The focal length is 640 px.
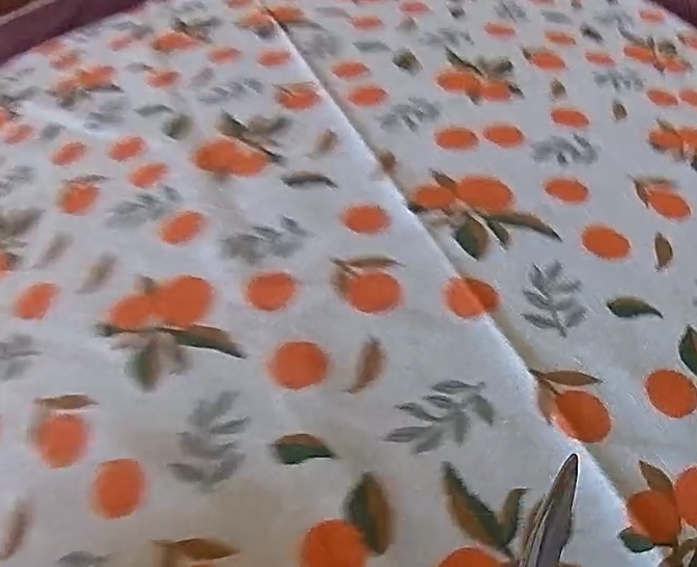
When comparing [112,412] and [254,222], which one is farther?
[254,222]

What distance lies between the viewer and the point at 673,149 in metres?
0.309

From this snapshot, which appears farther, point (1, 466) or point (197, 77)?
point (197, 77)

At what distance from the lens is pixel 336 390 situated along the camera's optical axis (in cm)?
21.8

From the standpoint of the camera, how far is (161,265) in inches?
10.64

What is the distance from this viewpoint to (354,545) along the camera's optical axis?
180 mm

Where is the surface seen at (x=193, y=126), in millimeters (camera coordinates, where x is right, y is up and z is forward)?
(-89, 89, 344)

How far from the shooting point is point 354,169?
0.993ft

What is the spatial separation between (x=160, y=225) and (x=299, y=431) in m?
0.132

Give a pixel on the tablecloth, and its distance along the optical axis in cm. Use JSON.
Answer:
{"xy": [204, 228], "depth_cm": 28.3}

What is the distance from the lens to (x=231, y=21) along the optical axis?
44.4 cm

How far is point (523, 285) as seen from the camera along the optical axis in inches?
9.63

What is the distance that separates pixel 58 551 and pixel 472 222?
206 millimetres

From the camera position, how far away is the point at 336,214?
0.281 meters

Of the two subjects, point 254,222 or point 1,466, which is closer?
point 1,466

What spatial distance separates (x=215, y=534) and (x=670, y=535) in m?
0.145

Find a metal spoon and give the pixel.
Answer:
(553,530)

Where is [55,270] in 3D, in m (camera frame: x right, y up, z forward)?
(-0.138, 0.013, 0.278)

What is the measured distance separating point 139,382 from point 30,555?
0.244 ft
